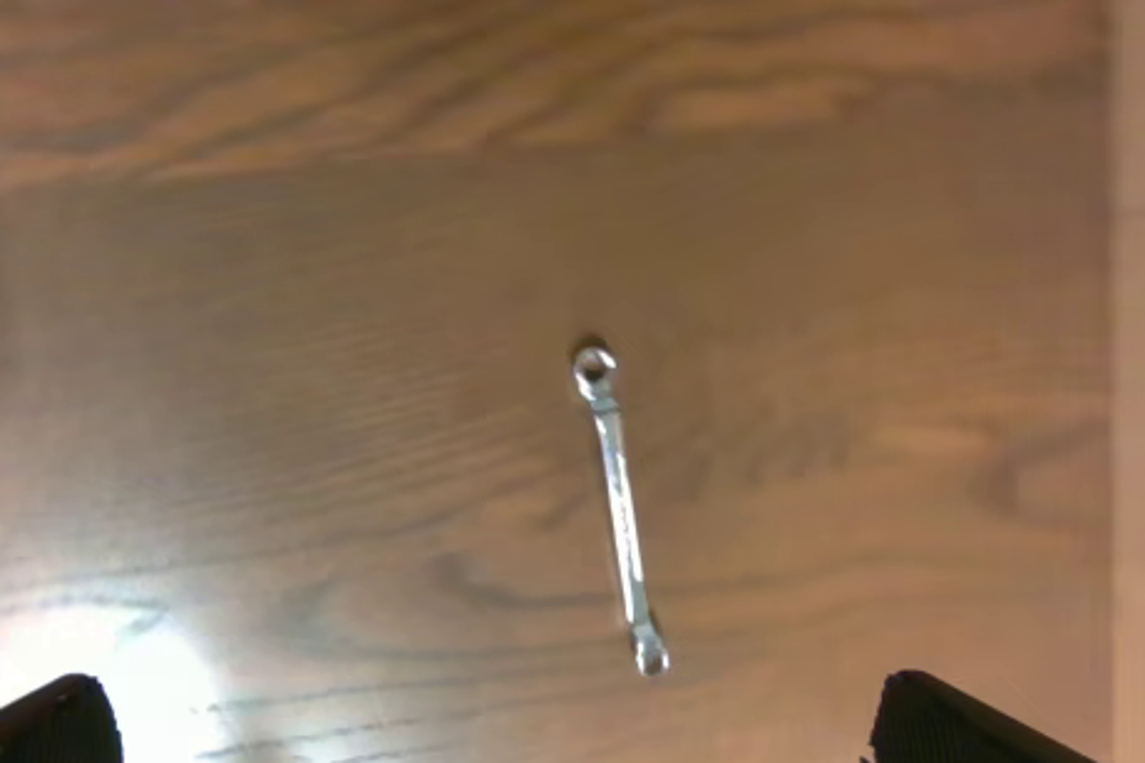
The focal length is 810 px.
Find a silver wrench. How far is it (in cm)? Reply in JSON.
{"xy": [594, 361], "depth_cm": 38.2}
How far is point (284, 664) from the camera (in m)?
0.369
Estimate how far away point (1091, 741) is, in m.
0.497
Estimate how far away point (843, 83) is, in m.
0.395
